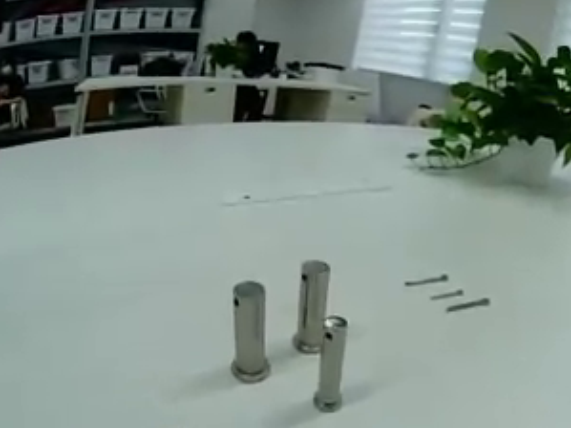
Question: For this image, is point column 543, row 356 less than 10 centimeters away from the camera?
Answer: no

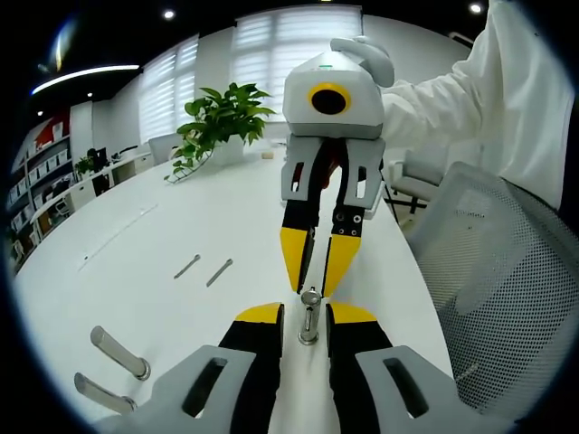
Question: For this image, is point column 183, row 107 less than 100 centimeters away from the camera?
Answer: no

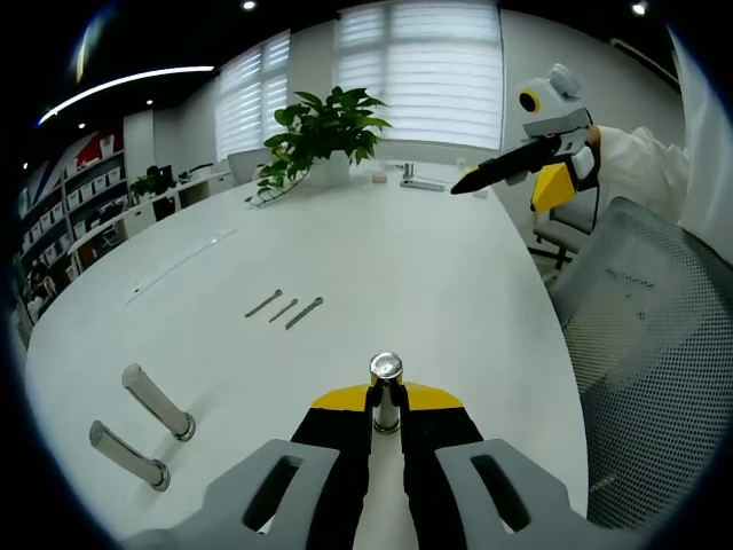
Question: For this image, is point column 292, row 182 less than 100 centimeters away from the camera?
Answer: yes

